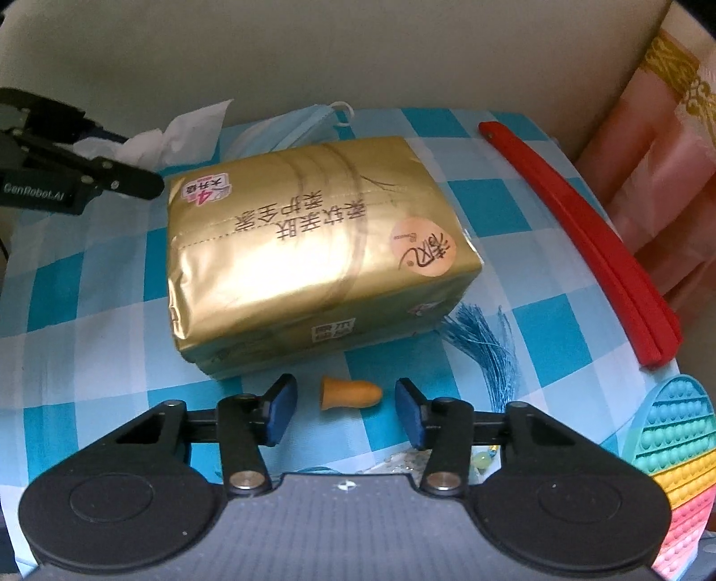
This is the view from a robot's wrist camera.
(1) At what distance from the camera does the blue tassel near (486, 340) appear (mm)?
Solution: 187 millimetres
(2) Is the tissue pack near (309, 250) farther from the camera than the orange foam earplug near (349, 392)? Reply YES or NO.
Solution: NO
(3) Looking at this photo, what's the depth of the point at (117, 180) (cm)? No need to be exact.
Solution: 15 centimetres
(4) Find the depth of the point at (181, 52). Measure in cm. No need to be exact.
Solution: 18 centimetres
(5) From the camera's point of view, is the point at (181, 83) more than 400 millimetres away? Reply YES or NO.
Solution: NO
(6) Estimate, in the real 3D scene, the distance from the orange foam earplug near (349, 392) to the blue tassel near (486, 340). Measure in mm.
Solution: 89 millimetres
